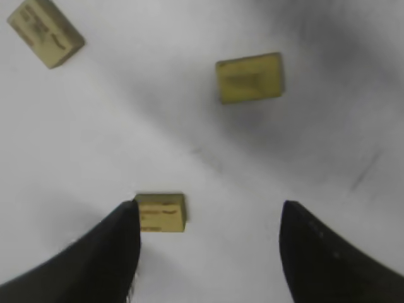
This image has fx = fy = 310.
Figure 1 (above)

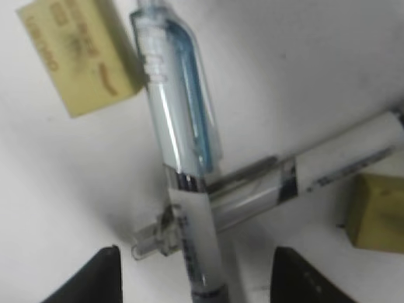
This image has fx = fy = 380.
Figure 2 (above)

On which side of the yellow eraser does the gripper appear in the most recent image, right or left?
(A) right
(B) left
(A)

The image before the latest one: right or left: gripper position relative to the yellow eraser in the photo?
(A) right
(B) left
(A)

